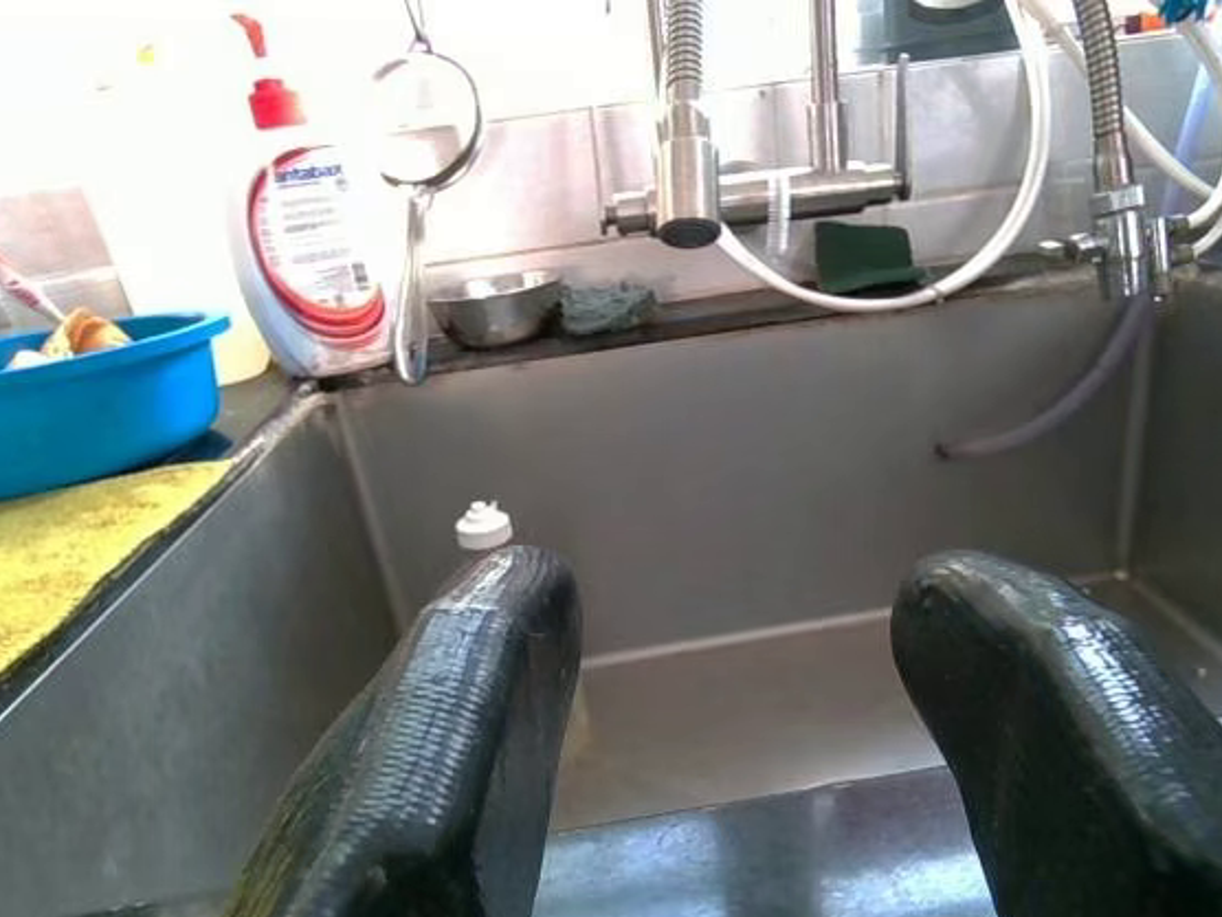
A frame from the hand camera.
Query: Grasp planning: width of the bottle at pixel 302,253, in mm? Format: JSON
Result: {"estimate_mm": 74}
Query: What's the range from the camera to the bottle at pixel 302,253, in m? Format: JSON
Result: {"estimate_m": 0.487}
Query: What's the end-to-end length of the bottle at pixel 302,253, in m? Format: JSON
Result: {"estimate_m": 0.155}
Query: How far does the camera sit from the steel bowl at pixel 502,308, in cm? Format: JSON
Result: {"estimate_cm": 51.4}
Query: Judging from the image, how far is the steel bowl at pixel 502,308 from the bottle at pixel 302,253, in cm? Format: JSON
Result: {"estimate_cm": 11.0}
